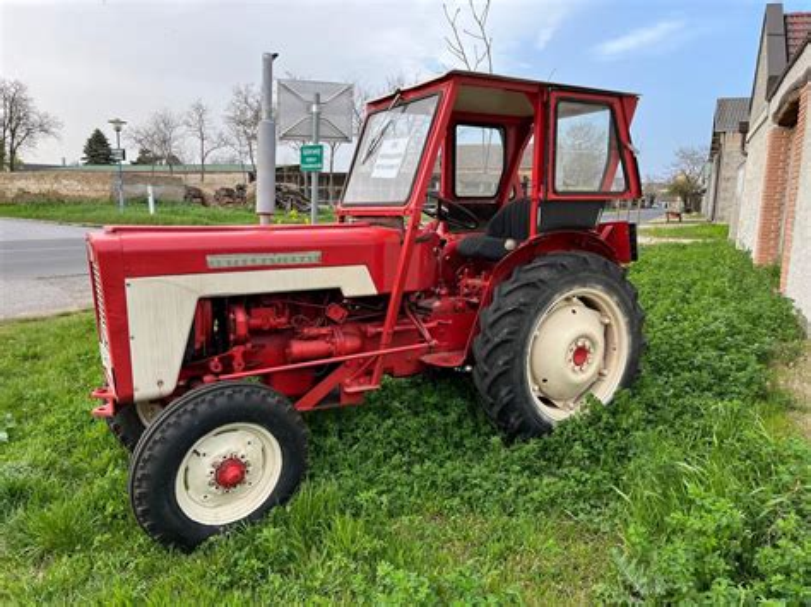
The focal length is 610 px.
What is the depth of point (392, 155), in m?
3.62
